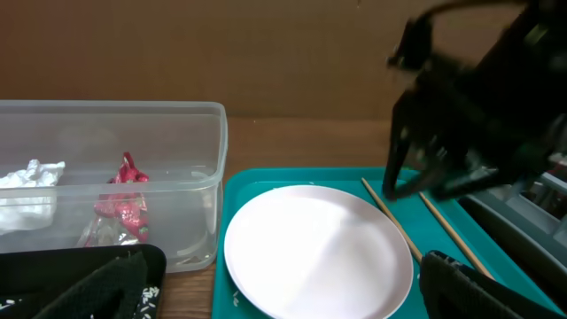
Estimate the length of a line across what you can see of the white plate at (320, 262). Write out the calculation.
True span ≈ 18.4 cm
Edge pixels: (224, 252), (409, 252)
Span in the image = 409 - 224 = 185 px
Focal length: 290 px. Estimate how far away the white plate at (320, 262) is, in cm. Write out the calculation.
Distance = focal length · true span / span in the image = 290 · 18.4 / 185 = 28.8 cm
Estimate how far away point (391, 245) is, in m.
0.304
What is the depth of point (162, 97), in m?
0.579
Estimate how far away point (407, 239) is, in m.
0.328
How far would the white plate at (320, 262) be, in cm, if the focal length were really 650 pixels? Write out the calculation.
Distance = focal length · true span / span in the image = 650 · 18.4 / 185 = 64.6 cm
